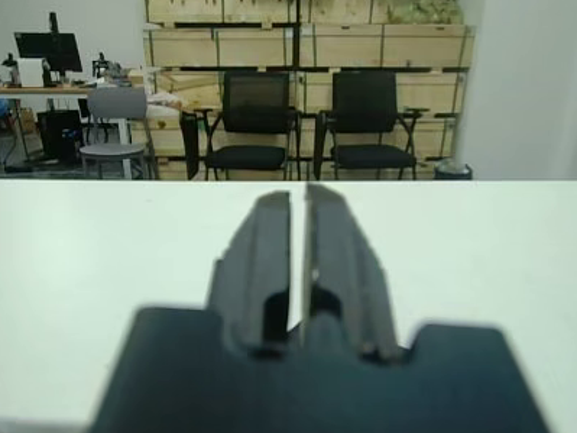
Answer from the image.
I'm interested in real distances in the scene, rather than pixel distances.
1. How far do you reckon pixel <284, 102> is from pixel <265, 3>?
~1.9 feet.
2. Work out how far pixel <229, 6> is from the camera's viewpoint.
~8.1 feet.
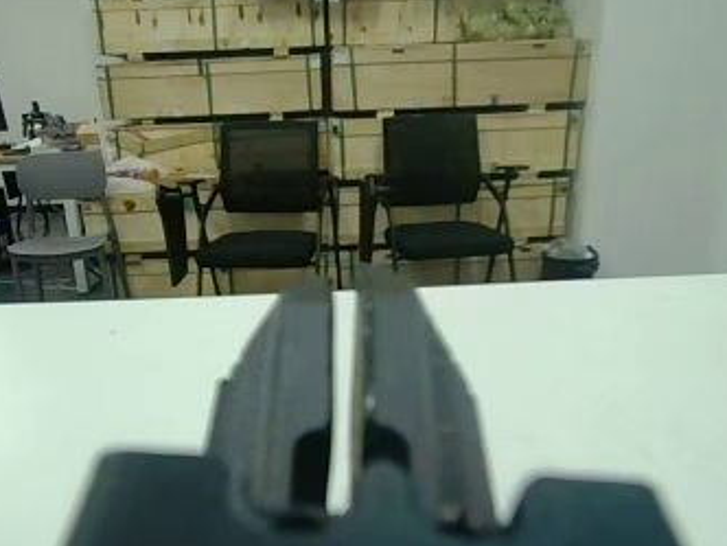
3. How far do you reckon pixel <655, 93> is from pixel <515, 237>?
~2.5 feet.
4. Work out how far pixel <655, 93> is from the camera's viewpoint.
~8.6 feet.
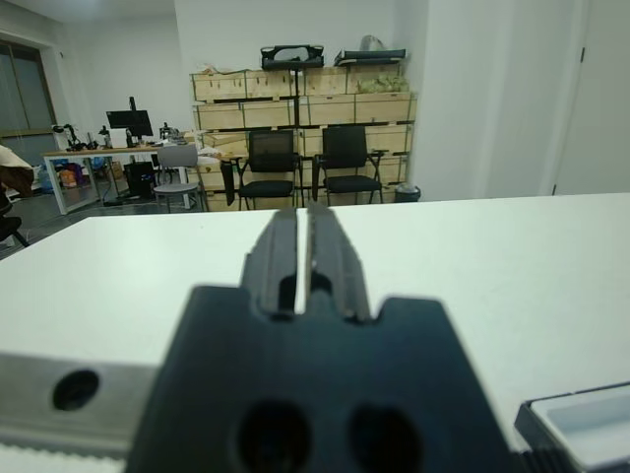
5. How far do you reckon pixel <139, 57> is from pixel <175, 310>?
~17.7 feet.
6. Work out how far pixel <139, 57> is from the camera's viewpoint.
~14.3 feet.
